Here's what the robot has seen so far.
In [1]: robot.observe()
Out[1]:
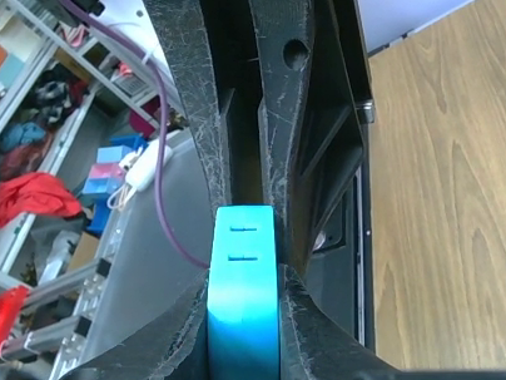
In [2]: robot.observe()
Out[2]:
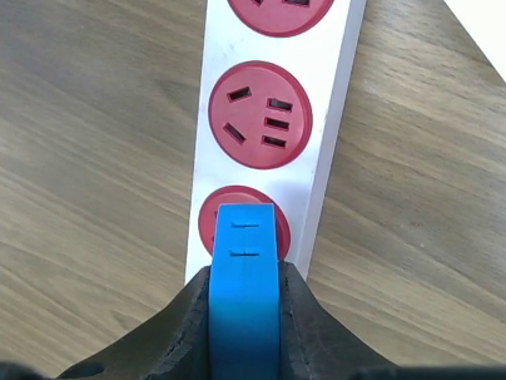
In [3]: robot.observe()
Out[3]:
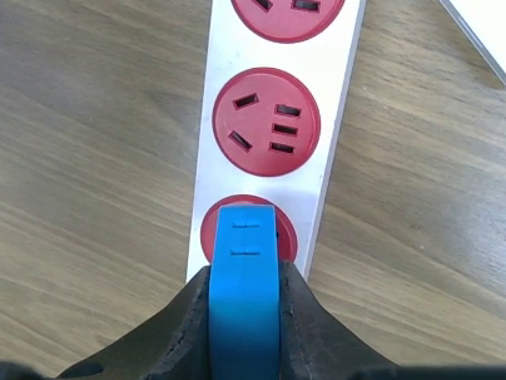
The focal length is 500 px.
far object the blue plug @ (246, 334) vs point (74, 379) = blue plug @ (246, 334)
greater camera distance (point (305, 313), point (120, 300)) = point (120, 300)
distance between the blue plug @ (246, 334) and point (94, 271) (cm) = 15.3
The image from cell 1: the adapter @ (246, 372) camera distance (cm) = 11.2
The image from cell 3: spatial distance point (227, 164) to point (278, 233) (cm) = 3.1
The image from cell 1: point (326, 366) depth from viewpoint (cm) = 7.4
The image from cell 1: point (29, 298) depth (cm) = 101.5
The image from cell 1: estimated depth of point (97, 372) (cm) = 7.3
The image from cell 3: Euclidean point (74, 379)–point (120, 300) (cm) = 18.4
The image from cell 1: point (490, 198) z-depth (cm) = 46.4
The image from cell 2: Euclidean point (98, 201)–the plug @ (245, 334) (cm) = 15.7
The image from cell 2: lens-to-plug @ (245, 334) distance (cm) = 11.1
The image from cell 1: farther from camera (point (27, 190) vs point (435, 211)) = point (27, 190)
